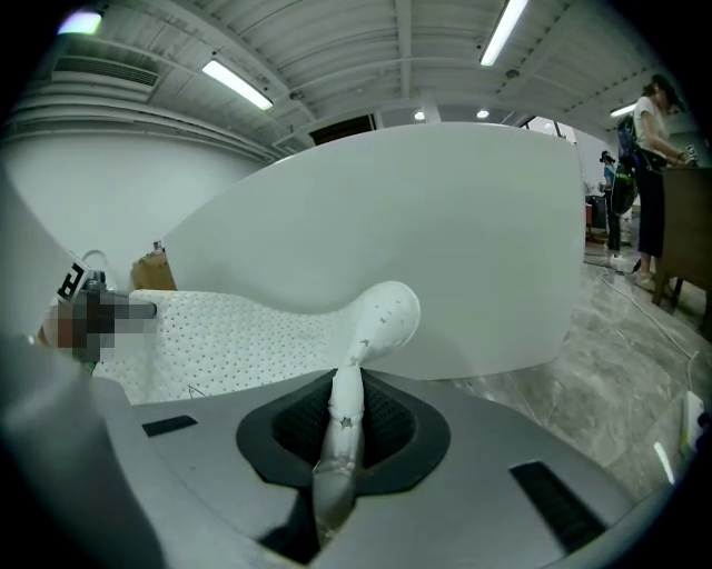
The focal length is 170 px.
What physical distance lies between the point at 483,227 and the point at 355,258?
24.7cm

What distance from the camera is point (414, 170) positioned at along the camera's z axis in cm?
24.6

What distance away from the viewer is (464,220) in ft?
0.836

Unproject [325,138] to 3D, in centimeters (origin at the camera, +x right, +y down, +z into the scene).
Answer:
(-60.3, -320.5, 289.8)

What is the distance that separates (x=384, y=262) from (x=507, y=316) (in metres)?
0.296

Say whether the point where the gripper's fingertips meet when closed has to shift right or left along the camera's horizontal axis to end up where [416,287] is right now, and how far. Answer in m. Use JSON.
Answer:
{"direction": "right", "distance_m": 0.130}

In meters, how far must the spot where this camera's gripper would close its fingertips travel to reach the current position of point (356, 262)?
0.241

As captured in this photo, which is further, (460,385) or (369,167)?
(460,385)

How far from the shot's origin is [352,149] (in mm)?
253

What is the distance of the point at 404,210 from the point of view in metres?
0.274

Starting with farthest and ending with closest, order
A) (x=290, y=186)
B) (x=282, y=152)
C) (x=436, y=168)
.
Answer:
1. (x=282, y=152)
2. (x=290, y=186)
3. (x=436, y=168)

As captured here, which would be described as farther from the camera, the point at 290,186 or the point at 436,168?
the point at 290,186

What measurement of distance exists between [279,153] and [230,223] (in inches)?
161.51

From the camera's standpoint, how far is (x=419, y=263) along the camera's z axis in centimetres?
30.0

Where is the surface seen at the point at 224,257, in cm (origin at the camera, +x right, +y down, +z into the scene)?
(-36.1, -8.4, 40.0)

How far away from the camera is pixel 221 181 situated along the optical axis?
2222 mm

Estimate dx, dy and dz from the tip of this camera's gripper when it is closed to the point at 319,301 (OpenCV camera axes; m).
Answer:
(-0.069, -0.020, 0.268)

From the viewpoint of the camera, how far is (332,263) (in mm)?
338

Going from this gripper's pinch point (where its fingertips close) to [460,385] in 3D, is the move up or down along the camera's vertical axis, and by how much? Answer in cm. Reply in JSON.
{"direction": "down", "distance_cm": 19.9}

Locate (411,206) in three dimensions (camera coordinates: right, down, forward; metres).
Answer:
(0.100, -0.142, 0.269)

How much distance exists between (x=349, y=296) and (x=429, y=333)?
195mm

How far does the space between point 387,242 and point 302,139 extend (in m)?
4.035

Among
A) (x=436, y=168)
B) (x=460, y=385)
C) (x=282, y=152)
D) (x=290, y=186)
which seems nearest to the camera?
(x=436, y=168)

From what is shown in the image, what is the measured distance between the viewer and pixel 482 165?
212 mm

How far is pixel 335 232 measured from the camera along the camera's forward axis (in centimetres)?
31.4

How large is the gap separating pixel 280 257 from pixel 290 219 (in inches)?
3.45

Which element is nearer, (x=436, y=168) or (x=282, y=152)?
(x=436, y=168)
